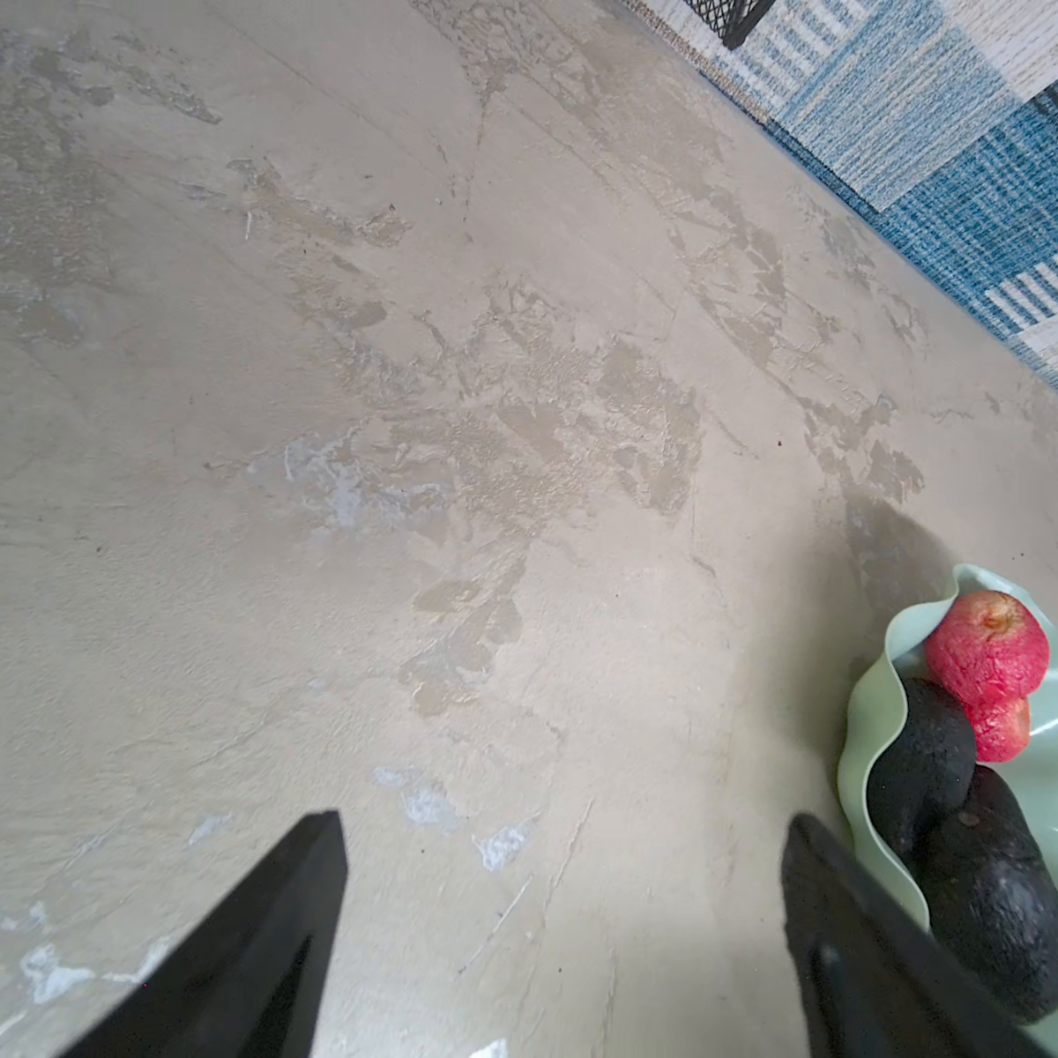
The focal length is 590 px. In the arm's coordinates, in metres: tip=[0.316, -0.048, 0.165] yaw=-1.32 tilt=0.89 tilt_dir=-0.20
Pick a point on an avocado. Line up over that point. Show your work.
Avocado: pixel (994, 901)
Where the gripper would land: (359, 776)
Offset right in the picture ≈ 0.256 m
Offset up in the picture ≈ -0.053 m
Picture right, in the arm's axes = (cos(yaw), sin(yaw)) = (cos(-1.32), sin(-1.32)) = (0.248, -0.969)
Picture up, in the arm's axes = (-sin(yaw), cos(yaw)) = (0.969, 0.248)
Move = offset right × picture right + offset up × picture up = 0.256 × (0.248, -0.969) + (-0.053) × (0.969, 0.248) = (0.012, -0.261) m
New position = tip + move = (0.316, -0.048) + (0.012, -0.261) = (0.328, -0.309) m
Length of the move = √(0.012² + (-0.261)²) = 0.261 m
Already lined up (within 0.02 m)? 0.261 ≥ 0.02, so no
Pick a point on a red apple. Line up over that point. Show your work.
Red apple: pixel (988, 648)
Where the gripper would land: (359, 776)
Offset right in the picture ≈ 0.296 m
Offset up in the picture ≈ 0.049 m
Picture right, in the arm's axes = (cos(yaw), sin(yaw)) = (cos(-1.32), sin(-1.32)) = (0.248, -0.969)
Picture up, in the arm's axes = (-sin(yaw), cos(yaw)) = (0.969, 0.248)
Move = offset right × picture right + offset up × picture up = 0.296 × (0.248, -0.969) + 0.049 × (0.969, 0.248) = (0.121, -0.275) m
New position = tip + move = (0.316, -0.048) + (0.121, -0.275) = (0.437, -0.323) m
Length of the move = √(0.121² + (-0.275)²) = 0.300 m
Already lined up (within 0.02 m)? 0.300 ≥ 0.02, so no
